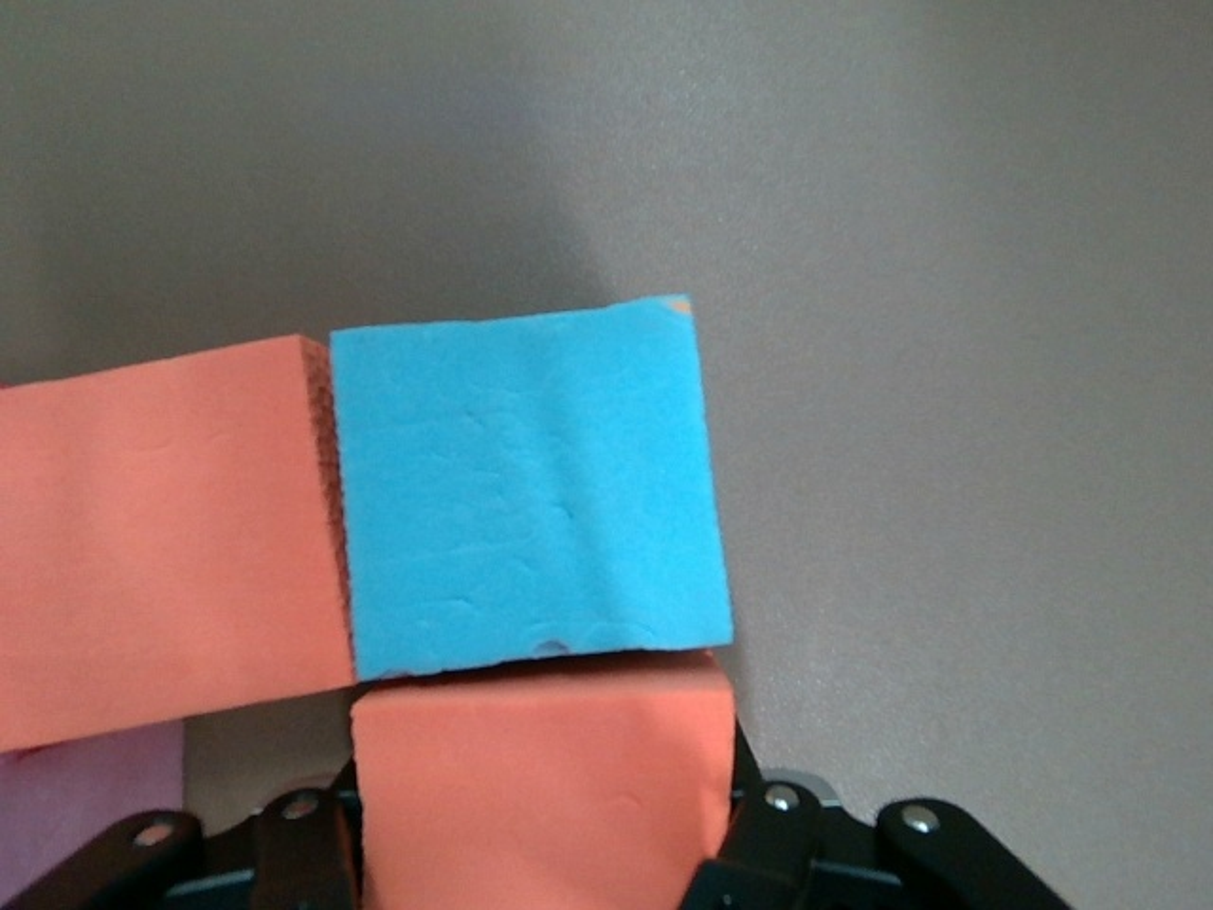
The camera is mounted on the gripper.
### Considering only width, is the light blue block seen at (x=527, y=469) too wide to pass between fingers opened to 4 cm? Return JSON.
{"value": true}

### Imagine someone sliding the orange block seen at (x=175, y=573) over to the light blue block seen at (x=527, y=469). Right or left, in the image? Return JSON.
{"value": "right"}

